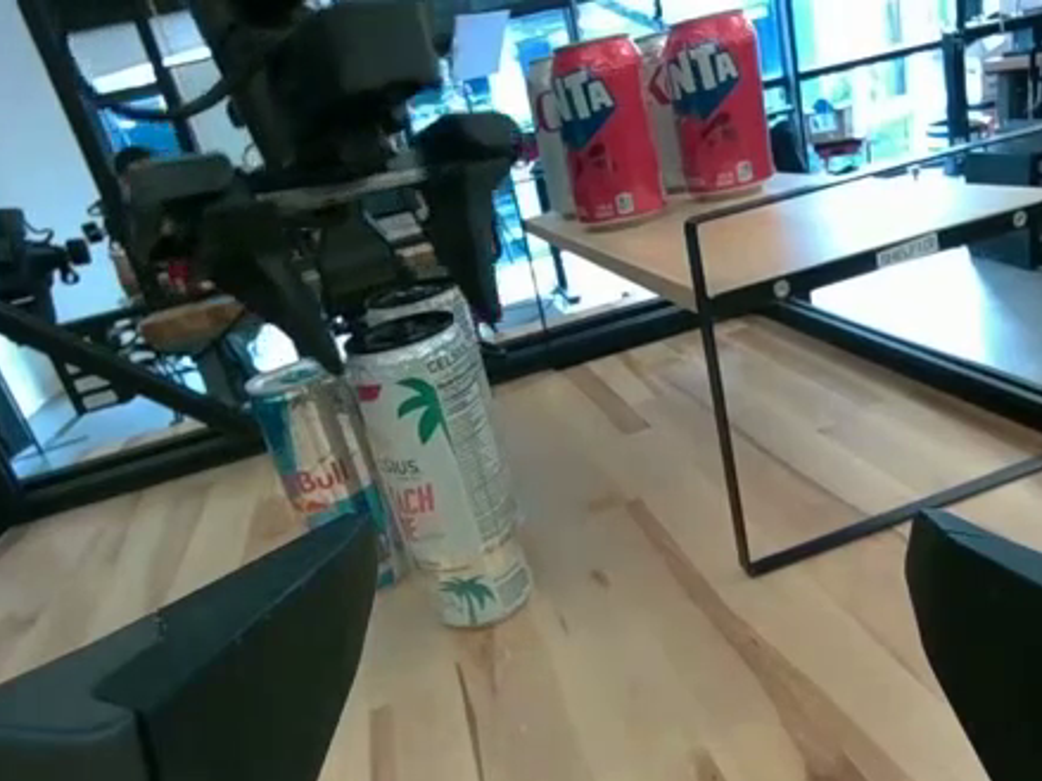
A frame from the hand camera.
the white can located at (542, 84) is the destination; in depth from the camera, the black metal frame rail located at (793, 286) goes farther
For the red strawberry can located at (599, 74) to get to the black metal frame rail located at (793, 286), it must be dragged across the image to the right.
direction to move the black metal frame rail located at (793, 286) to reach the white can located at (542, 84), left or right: left
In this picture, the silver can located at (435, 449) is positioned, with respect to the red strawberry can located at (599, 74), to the left.
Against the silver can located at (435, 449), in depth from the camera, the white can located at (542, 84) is farther.
